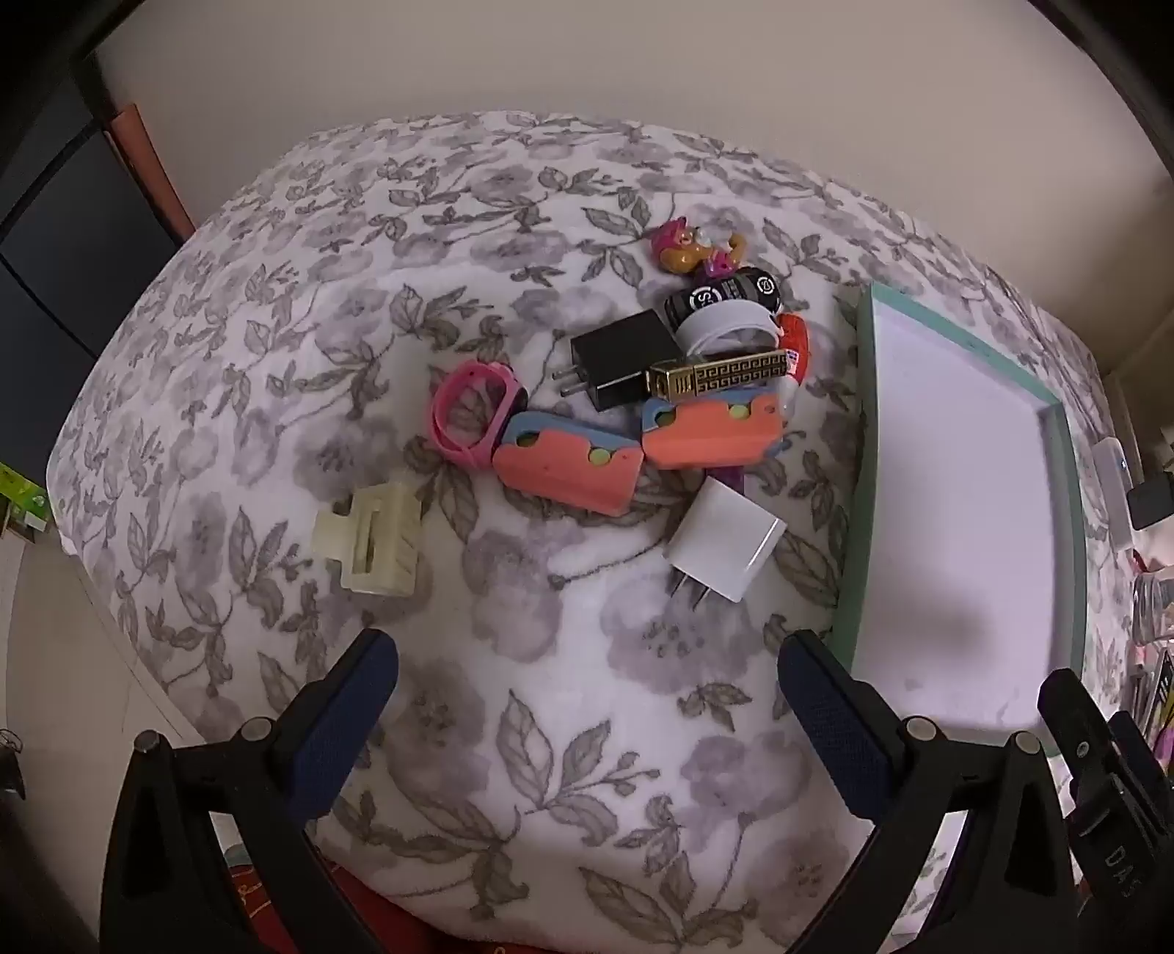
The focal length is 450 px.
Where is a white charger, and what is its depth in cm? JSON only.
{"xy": [723, 541], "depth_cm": 18.9}
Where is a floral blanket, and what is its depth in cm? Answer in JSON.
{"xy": [588, 766], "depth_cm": 18.4}
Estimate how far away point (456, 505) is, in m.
0.229
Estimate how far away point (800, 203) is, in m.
0.325
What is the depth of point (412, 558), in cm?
21.1
